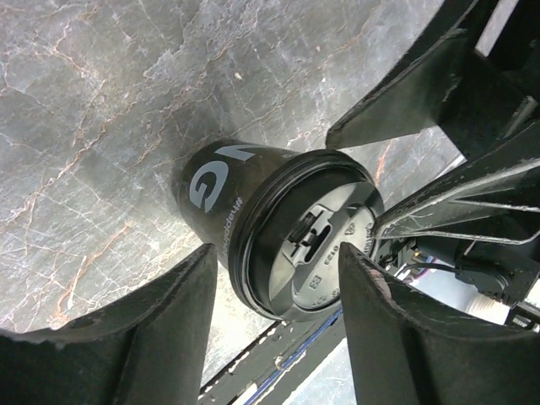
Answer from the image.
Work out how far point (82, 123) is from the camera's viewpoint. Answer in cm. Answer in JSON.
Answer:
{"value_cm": 18.5}
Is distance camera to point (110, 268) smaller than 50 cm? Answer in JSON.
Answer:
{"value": true}
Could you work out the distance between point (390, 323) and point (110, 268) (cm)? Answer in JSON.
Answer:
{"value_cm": 19.0}
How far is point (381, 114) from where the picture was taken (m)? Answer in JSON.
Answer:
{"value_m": 0.199}
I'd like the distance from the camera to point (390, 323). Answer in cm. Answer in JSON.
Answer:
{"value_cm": 7.6}
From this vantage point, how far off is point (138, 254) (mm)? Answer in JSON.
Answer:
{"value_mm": 230}
